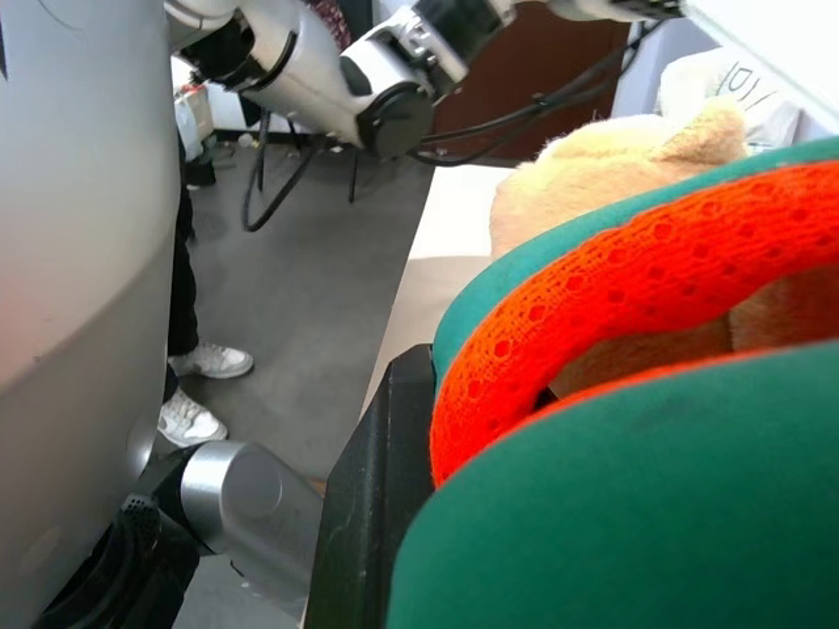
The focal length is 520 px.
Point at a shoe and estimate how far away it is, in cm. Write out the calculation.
Pixel: (211, 361)
Edge pixels: (209, 378), (212, 344)
Apparent span = sqrt((212 - 209)**2 + (378 - 344)**2) = 34 px
Real span ~ 8.1 cm
Depth = focal length * real span / apparent span = 520 * 8.1 / 34 = 123.9 cm
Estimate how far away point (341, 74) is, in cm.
32.6
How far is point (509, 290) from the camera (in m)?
0.063
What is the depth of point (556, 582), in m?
0.052
